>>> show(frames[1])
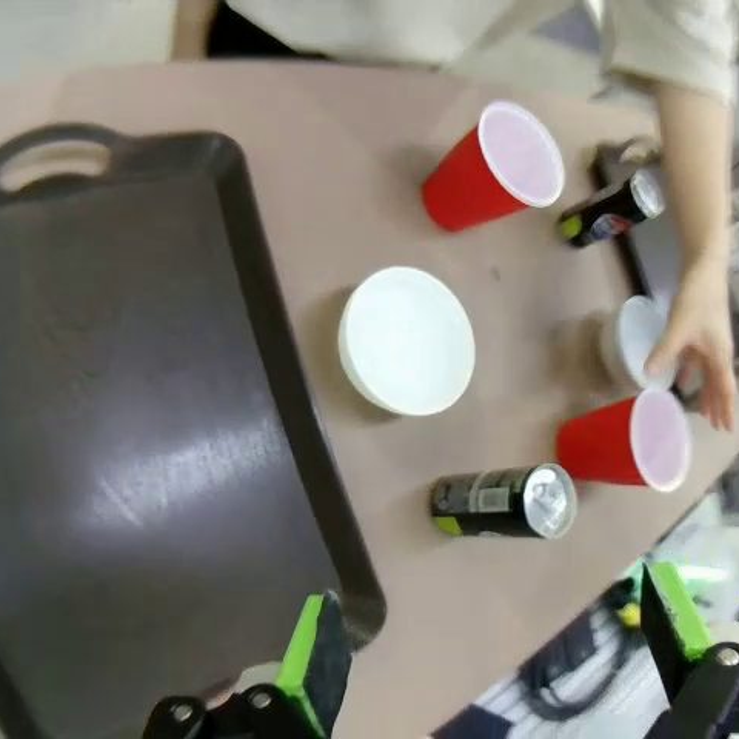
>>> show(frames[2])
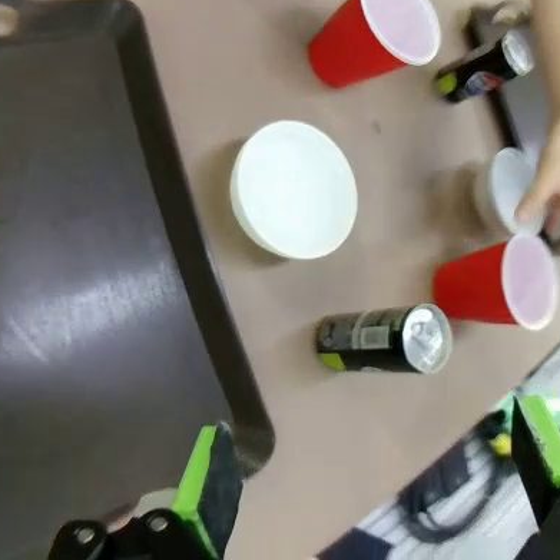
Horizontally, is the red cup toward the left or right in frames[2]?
right
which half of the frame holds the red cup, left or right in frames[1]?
right
